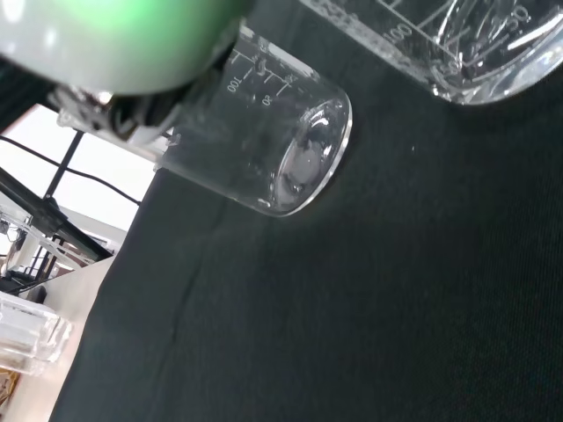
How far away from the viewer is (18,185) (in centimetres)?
63.9

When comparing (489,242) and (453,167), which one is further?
(453,167)

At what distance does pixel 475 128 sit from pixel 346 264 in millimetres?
57

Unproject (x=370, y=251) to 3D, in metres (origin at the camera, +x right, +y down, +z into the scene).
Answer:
(0.027, 0.012, 0.166)

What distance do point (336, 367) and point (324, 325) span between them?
17 mm

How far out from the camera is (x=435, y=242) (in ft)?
0.468

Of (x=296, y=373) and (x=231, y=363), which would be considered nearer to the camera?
(x=296, y=373)

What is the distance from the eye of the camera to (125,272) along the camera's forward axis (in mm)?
447

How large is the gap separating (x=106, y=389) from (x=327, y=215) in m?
0.230

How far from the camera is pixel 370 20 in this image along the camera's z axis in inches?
4.99

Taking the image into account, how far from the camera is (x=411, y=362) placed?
0.132 m

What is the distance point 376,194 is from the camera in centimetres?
17.6

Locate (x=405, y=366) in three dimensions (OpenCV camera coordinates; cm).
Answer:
(3.0, 3.8, 13.3)

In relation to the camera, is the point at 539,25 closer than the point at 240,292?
Yes

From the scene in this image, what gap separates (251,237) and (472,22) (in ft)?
0.494

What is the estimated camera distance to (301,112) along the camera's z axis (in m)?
0.213

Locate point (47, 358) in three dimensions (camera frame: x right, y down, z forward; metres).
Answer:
(-0.249, 0.155, 0.574)

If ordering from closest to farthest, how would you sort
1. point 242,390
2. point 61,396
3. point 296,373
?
point 296,373 → point 242,390 → point 61,396

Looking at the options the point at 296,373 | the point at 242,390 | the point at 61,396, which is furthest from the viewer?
the point at 61,396

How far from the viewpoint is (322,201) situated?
20.6cm

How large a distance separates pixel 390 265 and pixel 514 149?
4.6 centimetres

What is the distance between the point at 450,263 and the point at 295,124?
3.89 inches

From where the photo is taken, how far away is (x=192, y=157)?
202 millimetres
